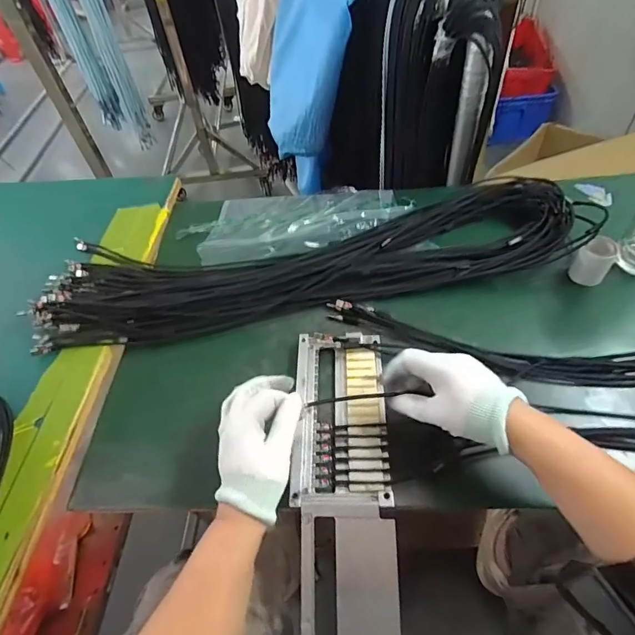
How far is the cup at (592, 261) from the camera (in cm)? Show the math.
Endpoints: (609, 237), (577, 284)
Real span ≈ 7.4 cm
Span in the image = sqrt((609 - 577)^2 + (284 - 237)^2) = 57 px
Focal length ≈ 420 px
Depth = focal length * real span / span in the image = 420 * 7.4 / 57 = 54.5 cm
